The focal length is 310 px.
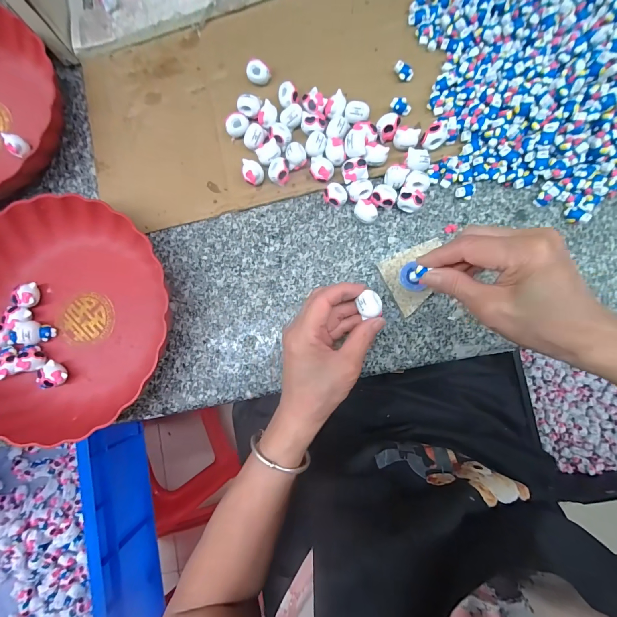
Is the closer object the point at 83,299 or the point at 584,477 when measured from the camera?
the point at 83,299

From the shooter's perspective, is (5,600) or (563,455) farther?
(563,455)

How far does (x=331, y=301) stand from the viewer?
26.5cm

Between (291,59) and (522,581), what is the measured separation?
0.506 metres

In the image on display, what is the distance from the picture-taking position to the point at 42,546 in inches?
22.07

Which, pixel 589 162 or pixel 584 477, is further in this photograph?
pixel 584 477

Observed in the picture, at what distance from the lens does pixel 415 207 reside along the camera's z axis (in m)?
0.324

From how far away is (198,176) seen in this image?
1.170ft

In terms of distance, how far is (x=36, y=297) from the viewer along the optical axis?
35.2cm

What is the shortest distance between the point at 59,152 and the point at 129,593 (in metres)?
0.636

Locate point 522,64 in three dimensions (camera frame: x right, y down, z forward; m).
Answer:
(0.214, -0.245, 0.313)

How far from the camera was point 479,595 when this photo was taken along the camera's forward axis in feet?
0.628

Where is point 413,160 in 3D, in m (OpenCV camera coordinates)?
(0.107, -0.152, 0.320)

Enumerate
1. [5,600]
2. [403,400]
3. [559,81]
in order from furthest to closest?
1. [5,600]
2. [403,400]
3. [559,81]

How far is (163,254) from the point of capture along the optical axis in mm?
357

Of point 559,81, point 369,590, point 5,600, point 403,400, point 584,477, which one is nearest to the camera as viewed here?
point 369,590

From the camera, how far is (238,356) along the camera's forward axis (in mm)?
339

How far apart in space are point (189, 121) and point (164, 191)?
0.288 feet

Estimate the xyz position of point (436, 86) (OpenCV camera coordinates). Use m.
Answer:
(0.138, -0.239, 0.337)

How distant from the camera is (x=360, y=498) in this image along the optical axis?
261mm

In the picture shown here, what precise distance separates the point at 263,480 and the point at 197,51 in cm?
47.7

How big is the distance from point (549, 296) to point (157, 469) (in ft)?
3.965

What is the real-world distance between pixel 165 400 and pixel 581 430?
109.9 cm
